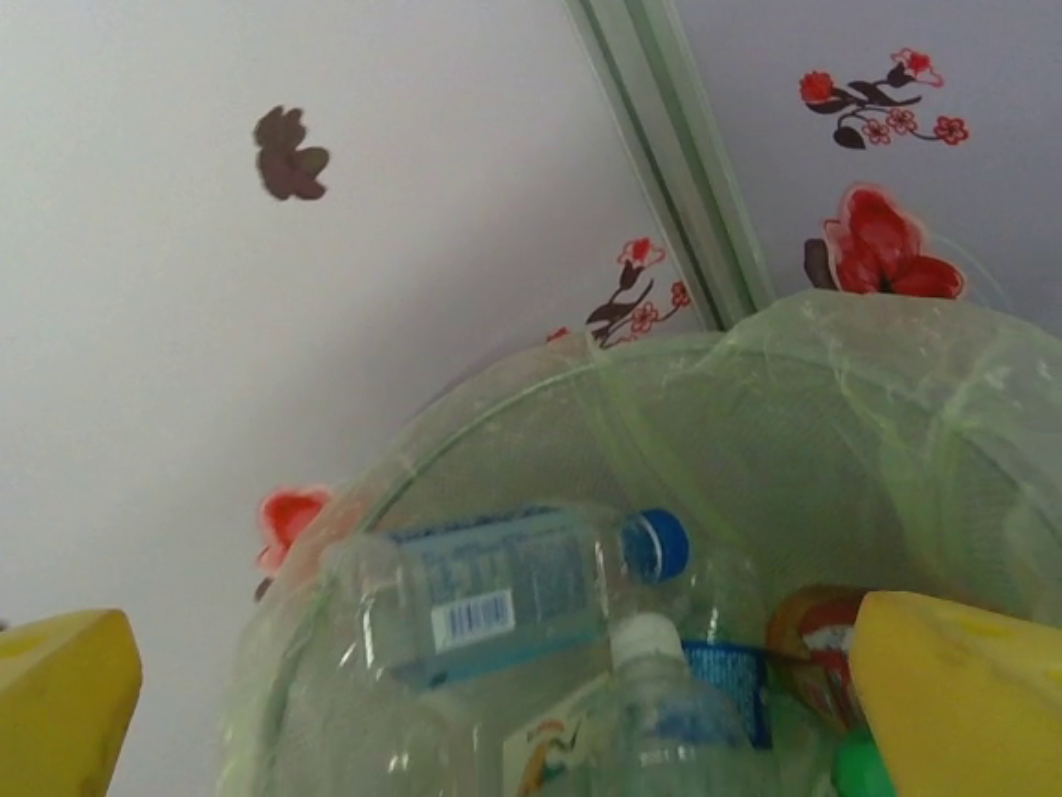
[request] Does the bottle at (x=476, y=595) have a width larger than 92 mm?
[reply] no
[request] I need the actual distance from the white ribbed cap at (x=640, y=636) to the blue label at (x=734, y=669), not the on-screen one. Report lengths in mm.
[reply] 44 mm
[request] The blue cap at (x=655, y=540) or the bottle at (x=476, y=595): which one is nearer the camera?
[reply] the bottle
[request] Checking: how far is the bottle at (x=476, y=595) from the blue cap at (x=655, y=540), in mm?
[reply] 109 mm
[request] Looking at this photo, what's the depth of the white ribbed cap at (x=640, y=636), in mm?
[reply] 308 mm
